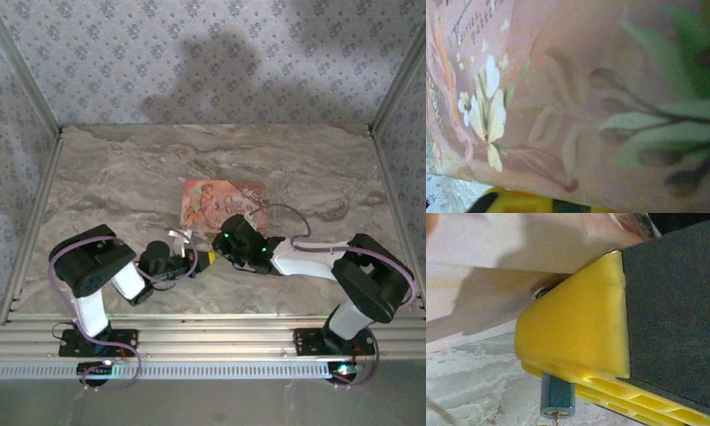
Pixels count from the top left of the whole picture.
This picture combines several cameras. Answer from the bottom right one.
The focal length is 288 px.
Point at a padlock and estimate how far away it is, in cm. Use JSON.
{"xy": [556, 397], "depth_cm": 9.3}
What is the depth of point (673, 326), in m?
0.07
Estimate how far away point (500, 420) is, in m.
0.13
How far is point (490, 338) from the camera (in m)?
0.15
